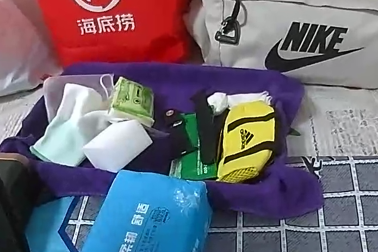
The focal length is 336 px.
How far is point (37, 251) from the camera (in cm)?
31.6
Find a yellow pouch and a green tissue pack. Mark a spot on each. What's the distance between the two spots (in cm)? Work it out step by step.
Yellow pouch: at (248, 142), depth ≈ 35.1 cm
Green tissue pack: at (132, 97), depth ≈ 39.7 cm
Gap across the image ≈ 14.8 cm
Depth gap = 39.7 - 35.1 = 4.6 cm
Straight-line distance = √(gap across the image² + depth gap²) = √(14.8² + 4.6²) = 15.5 cm
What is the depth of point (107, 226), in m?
0.270
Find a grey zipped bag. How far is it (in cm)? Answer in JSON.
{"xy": [314, 14], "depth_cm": 40.4}
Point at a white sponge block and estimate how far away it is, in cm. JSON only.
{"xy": [118, 142], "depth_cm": 31.5}
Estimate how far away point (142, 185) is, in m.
0.295
